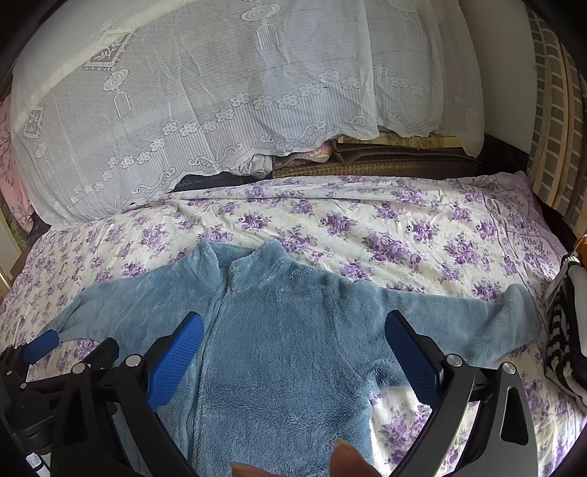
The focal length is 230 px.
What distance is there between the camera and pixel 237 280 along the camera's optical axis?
0.318m

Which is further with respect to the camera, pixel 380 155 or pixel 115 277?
pixel 380 155

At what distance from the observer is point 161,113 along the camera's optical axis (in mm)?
465

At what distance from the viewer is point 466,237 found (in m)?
0.341

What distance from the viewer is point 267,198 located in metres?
0.460

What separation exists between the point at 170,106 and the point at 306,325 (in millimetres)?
637

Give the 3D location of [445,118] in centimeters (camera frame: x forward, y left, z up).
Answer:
(48.9, -46.0, 40.4)

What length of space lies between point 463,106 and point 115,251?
1067 mm

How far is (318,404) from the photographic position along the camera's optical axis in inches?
7.06

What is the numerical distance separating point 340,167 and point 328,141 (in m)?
0.087

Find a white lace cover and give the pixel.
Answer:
(220,92)

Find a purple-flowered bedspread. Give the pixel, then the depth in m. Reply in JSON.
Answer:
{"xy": [404, 228], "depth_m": 0.369}

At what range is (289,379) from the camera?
0.204m

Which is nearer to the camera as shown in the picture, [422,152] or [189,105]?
[189,105]

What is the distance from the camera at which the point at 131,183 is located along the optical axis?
1.841 feet

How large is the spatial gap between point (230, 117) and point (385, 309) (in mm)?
564

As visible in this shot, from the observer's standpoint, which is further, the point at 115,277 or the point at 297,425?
the point at 115,277

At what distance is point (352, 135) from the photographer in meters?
0.508

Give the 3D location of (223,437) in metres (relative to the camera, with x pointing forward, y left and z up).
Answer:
(0.154, 0.070, -0.181)

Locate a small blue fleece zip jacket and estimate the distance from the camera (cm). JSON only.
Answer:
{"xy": [286, 330], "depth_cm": 25.3}
